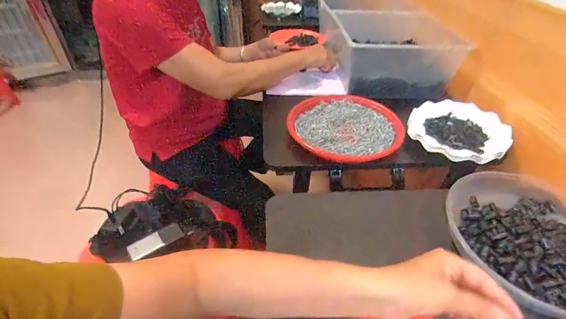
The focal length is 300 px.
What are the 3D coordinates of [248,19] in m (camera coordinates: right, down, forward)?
(-0.181, -0.733, 1.555)

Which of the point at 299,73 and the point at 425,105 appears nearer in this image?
the point at 425,105

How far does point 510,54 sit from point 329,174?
0.509 meters

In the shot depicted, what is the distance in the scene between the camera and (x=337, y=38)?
3.387ft

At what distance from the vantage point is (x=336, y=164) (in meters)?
0.584

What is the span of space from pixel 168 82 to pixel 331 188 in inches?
16.19

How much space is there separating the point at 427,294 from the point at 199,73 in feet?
2.393

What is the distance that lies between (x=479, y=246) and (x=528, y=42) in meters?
0.521

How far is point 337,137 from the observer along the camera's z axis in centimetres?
62.9

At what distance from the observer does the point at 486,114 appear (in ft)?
2.158

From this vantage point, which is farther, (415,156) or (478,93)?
(478,93)

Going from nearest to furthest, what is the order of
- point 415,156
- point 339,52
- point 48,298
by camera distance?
point 48,298, point 415,156, point 339,52

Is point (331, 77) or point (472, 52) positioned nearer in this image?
point (472, 52)

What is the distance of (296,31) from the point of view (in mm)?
1124

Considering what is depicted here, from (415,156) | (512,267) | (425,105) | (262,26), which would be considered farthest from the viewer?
(262,26)

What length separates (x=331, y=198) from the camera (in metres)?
0.628

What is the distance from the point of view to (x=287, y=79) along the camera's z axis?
32.98 inches

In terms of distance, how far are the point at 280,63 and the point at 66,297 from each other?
713 millimetres

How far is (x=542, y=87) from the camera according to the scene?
0.678 m

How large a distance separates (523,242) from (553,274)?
46mm

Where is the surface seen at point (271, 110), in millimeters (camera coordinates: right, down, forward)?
(-30, -128, 764)

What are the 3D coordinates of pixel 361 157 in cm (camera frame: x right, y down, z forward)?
(15.2, -0.4, 57.1)

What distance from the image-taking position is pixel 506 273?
0.378 meters
